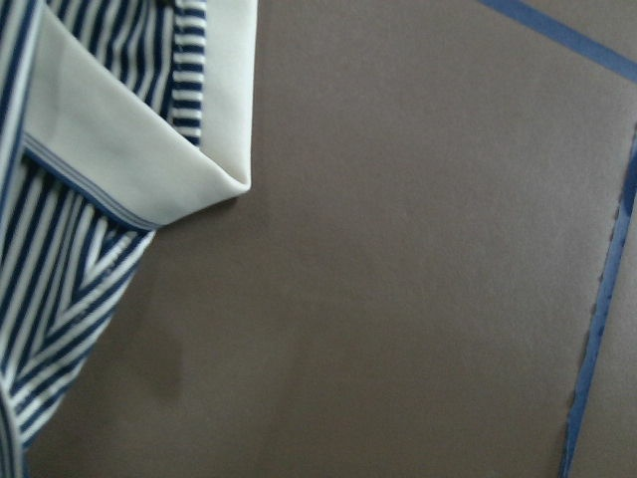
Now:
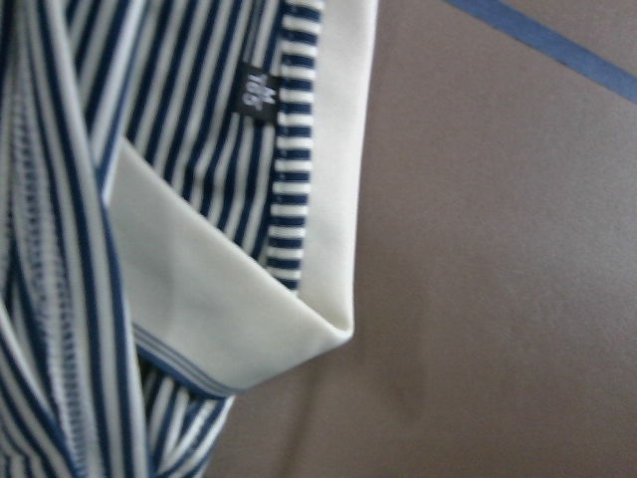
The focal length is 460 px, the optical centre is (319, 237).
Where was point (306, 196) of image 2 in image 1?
[201, 66]
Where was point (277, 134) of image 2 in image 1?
[175, 14]
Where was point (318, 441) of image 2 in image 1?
[229, 287]
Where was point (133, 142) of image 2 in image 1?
[62, 20]
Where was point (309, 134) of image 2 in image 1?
[202, 16]
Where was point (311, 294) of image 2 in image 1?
[210, 149]
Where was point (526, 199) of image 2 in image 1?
[415, 93]
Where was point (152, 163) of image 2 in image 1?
[79, 38]
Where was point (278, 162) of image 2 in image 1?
[177, 37]
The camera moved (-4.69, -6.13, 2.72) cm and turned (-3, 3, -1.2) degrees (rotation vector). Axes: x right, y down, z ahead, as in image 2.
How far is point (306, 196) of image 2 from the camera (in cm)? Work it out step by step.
Match in image 1: (201, 66)
Lens distortion: small
Corrected for the turn = (201, 66) rotated by (3, -3, 1.2) degrees = (176, 32)
Parallax in y = 32 − 196 = -164 px
Pixels from centre = 32 − 237 = -205 px
Depth = (focal length × move down − pixels from centre × move ahead) / parallax = (460 × (-6.13) − (-205) × 2.72) / (-164) = (-2819.8 − (-557.6)) / (-164) = -2262.2 / (-164) = 13.8 cm
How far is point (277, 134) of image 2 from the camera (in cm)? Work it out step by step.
Match in image 1: (175, 14)
Lens distortion: small
Corrected for the turn = (175, 14) rotated by (3, -3, 1.2) degrees = (149, -24)
Parallax in y = -24 − 134 = -158 px
Pixels from centre = -24 − 237 = -261 px
Depth = (focal length × move down − pixels from centre × move ahead) / parallax = (460 × (-6.13) − (-261) × 2.72) / (-158) = (-2819.8 − (-709.92)) / (-158) = -2109.88 / (-158) = 13.4 cm
